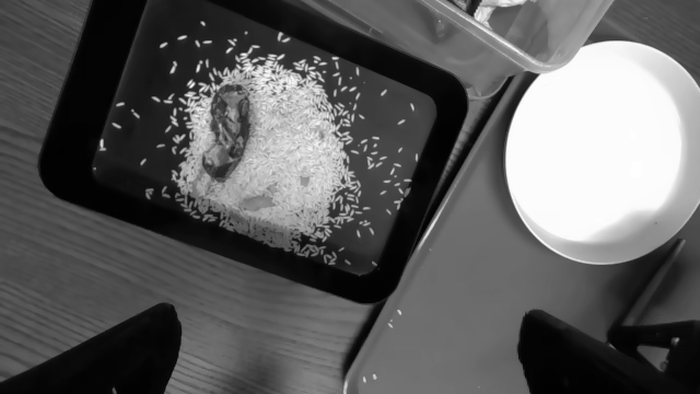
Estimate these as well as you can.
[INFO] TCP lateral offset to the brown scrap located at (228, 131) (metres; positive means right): -0.091
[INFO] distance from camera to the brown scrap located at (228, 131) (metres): 0.264
